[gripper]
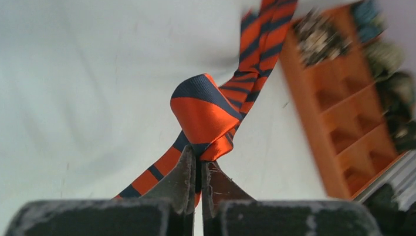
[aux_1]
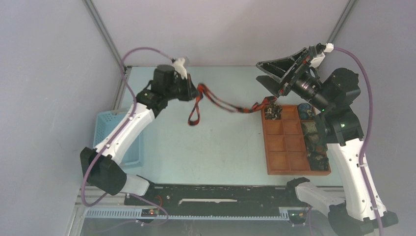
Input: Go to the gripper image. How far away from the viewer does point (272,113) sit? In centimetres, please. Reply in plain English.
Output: From where the picture was taken, point (272,113) is about 45.3 cm away.
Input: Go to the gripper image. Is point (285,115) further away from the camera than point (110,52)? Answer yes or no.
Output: yes
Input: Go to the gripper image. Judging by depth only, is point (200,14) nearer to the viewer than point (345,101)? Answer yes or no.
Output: yes
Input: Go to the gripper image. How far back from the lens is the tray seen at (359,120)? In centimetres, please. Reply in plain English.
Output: The tray seen at (359,120) has a depth from the camera of 50.7 cm.
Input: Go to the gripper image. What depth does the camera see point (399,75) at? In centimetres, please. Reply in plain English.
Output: The distance from the camera to point (399,75) is 51.1 cm.
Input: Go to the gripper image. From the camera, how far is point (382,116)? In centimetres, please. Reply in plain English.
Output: The distance between the lens and point (382,116) is 51.1 cm.
